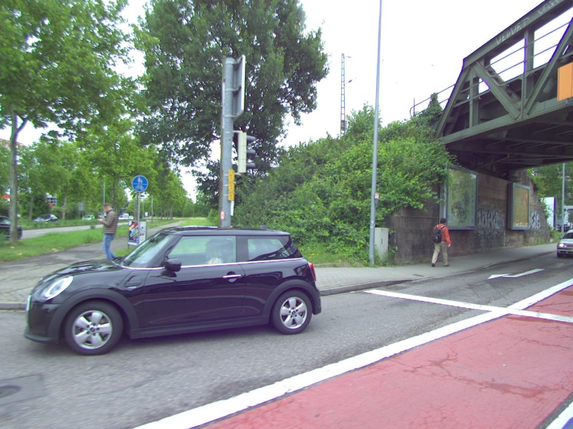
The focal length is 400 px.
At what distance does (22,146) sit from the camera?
186ft

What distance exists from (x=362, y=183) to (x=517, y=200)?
14.0 metres

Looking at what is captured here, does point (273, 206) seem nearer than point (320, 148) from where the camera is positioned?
Yes

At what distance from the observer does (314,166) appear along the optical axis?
19.6 m

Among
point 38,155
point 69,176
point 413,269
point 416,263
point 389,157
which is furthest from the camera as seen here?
point 69,176

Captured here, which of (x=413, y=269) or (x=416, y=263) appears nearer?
(x=413, y=269)

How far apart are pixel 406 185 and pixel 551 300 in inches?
311

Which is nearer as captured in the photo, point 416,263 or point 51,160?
point 416,263

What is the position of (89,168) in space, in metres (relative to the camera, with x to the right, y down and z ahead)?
(-16.08, -3.63, 31.63)

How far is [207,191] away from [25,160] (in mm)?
46600

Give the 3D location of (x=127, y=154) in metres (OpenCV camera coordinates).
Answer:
(-14.20, -5.15, 34.90)

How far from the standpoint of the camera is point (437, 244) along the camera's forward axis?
15.1 meters

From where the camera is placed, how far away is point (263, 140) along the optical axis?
79.6ft

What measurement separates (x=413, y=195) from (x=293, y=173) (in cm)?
608

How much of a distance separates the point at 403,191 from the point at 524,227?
634 inches

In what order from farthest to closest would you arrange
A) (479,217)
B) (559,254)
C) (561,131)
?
(559,254)
(479,217)
(561,131)

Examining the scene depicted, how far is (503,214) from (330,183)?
12987mm

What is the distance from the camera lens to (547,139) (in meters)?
18.2

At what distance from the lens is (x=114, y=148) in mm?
34692

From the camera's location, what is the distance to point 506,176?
92.2 ft

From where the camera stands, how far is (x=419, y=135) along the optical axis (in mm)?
19086

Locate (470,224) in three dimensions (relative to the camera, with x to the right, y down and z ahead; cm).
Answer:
(868, 44, 1918)

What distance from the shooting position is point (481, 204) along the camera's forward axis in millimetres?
21379
